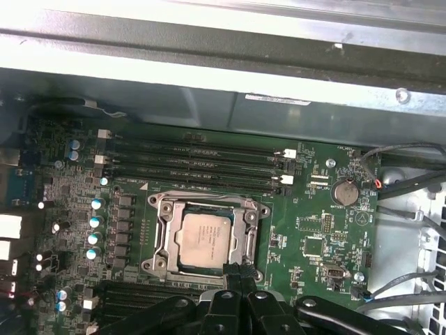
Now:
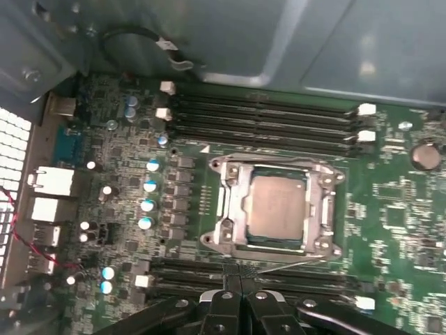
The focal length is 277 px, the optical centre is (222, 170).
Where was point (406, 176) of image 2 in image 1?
[327, 210]
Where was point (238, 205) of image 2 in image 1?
[171, 238]
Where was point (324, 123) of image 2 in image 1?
[253, 162]
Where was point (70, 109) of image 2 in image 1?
[15, 160]
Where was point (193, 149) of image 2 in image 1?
[133, 186]
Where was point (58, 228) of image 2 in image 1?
[16, 261]
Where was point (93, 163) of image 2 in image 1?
[42, 204]
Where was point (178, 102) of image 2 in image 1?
[117, 145]
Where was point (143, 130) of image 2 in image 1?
[88, 169]
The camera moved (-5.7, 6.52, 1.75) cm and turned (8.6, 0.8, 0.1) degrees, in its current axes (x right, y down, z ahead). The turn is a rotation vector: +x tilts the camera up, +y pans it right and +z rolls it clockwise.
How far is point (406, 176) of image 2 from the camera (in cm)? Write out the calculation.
In image 1: (327, 210)
Lens distortion: small
Without the rotation = (327, 210) rotated by (-8.6, -0.8, -0.1) degrees = (326, 253)
Parallax in x = 326 - 406 = -80 px
Pixels from centre = 326 - 222 = 104 px
Depth = (focal length * move right - pixels from centre * move ahead) / parallax = (277 * (-5.7) - 104 * 1.75) / (-80) = (-1578.9 - 182) / (-80) = -1760.9 / (-80) = 22.0 cm
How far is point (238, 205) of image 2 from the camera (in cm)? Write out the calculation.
In image 1: (171, 238)
Lens distortion: small
Without the rotation = (171, 238) rotated by (-8.6, -0.8, -0.1) degrees = (164, 284)
Parallax in y = 284 - 205 = 79 px
Pixels from centre = 284 - 170 = 114 px
Depth = (focal length * move down - pixels from centre * move ahead) / parallax = (277 * 6.52 - 114 * 1.75) / 79 = (1806.04 - 199.5) / 79 = 1606.54 / 79 = 20.3 cm
